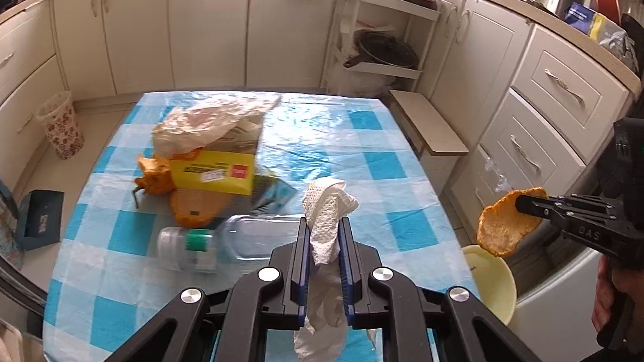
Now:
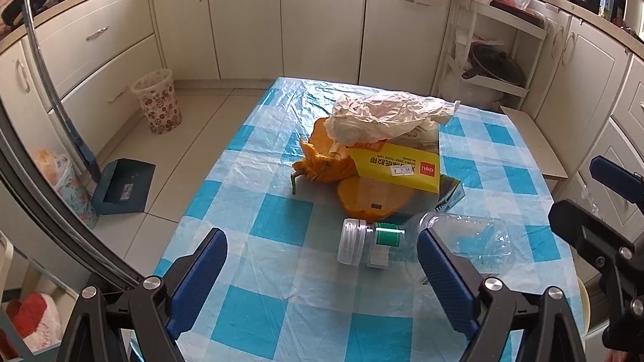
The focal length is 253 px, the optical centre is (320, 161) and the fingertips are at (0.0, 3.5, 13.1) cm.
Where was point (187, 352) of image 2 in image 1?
[78, 357]
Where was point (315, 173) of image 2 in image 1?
[148, 186]
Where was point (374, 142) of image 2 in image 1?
[189, 152]
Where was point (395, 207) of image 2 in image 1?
[213, 212]
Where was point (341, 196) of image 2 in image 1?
[173, 205]
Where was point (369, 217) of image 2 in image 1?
[190, 224]
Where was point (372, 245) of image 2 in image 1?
[183, 251]
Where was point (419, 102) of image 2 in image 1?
[241, 103]
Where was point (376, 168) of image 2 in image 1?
[189, 177]
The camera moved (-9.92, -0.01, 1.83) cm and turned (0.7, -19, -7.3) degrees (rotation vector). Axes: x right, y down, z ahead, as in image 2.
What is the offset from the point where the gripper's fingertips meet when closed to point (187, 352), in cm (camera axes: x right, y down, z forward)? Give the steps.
Match in image 1: (78, 357)
Lens distortion: too large to triangulate
Estimated depth ≈ 14.2 cm
Right of the camera ≈ -11.1 cm
Down from the camera ≈ 15.9 cm
From the fingertips = (right, down, depth) − fingertips = (-11.1, 15.9, 14.2) − (0.0, 3.5, 13.1) = (-11.1, 12.4, 1.1) cm
Would closing now pinch that exact spot? no
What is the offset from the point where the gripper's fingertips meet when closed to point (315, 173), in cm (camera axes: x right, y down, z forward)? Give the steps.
Match in image 1: (148, 186)
Lens distortion: too large to triangulate
Estimated depth ≈ 26.2 cm
Right of the camera = (x − centre x) × depth / focal length = (315 − 320) × 26.2 / 253 = -0.5 cm
Down from the camera = (y − centre y) × depth / focal length = (173 − 161) × 26.2 / 253 = 1.2 cm
From the fingertips = (right, down, depth) − fingertips = (-0.5, 1.2, 26.2) − (0.0, 3.5, 13.1) = (-0.5, -2.3, 13.1) cm
Would closing now pinch that exact spot? no
